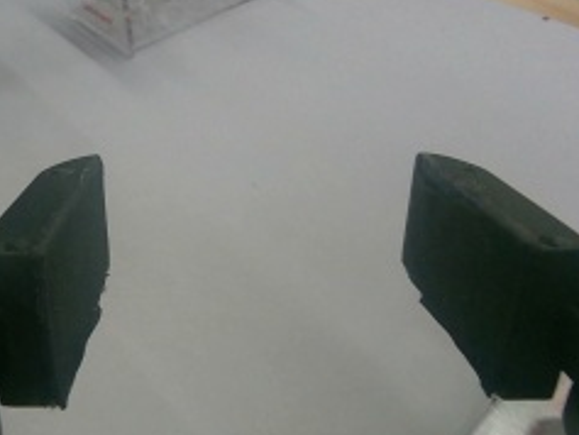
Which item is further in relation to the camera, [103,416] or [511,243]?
[103,416]

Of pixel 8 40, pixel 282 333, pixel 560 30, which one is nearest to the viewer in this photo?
pixel 282 333

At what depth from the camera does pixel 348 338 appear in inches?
8.72

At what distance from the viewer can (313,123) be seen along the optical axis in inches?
12.29

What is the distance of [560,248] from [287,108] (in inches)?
10.11

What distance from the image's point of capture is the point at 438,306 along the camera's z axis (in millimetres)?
97

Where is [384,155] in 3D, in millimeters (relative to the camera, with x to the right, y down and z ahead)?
(51, -34, 299)

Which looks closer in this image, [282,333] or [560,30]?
[282,333]

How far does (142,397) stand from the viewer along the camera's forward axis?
195mm

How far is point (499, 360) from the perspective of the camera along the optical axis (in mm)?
83

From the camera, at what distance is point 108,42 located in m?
0.353

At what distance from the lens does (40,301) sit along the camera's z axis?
0.067 metres

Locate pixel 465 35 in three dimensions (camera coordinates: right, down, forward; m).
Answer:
(0.124, -0.130, 0.393)

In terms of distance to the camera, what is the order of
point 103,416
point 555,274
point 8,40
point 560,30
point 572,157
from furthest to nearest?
point 560,30 → point 8,40 → point 572,157 → point 103,416 → point 555,274

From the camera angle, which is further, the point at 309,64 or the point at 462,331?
the point at 309,64

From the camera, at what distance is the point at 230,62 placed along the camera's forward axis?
349 mm

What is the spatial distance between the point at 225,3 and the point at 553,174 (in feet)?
0.827

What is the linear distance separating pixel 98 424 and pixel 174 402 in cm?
2.8

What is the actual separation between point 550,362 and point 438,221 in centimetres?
2.7

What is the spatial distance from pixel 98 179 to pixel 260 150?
8.03 inches

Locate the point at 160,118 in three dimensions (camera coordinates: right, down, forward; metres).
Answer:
(-0.076, -0.058, 0.304)

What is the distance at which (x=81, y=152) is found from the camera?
0.917ft

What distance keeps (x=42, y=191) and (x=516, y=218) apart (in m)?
0.072
